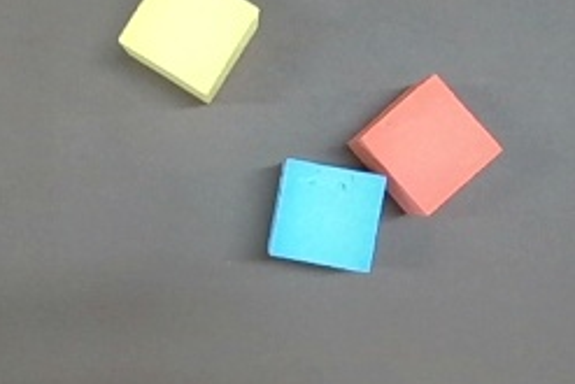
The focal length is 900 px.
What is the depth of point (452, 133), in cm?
52.9
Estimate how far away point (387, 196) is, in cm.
59.1
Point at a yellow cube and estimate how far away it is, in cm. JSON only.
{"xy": [189, 31], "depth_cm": 52.7}
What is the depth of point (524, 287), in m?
0.59
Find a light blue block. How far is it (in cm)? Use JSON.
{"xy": [329, 208], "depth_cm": 53.5}
